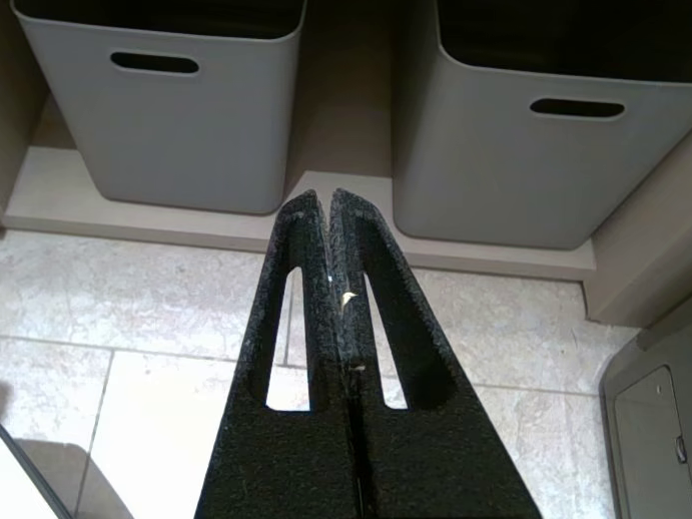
the point at (x=21, y=364) or the point at (x=325, y=24) nearer to camera
Use a full sentence.
Of the point at (x=325, y=24) and the point at (x=21, y=364), the one nearer the lens is the point at (x=21, y=364).
What's the camera's distance to the point at (x=241, y=153) in centimeters? Roughly is fine. Use a full sentence.
The camera sees the point at (x=241, y=153) at a depth of 68cm.
What's the distance from my viewpoint to the point at (x=627, y=276) in centimeters? Roughly is fine. Use a full sentence.
Looking through the camera, the point at (x=627, y=276) is about 76cm away.
Need depth of the point at (x=599, y=286) from the camera. (Unit: centimeters) Roughly is fine. Use a full sentence.
The distance from the camera to the point at (x=599, y=286) is 82cm.
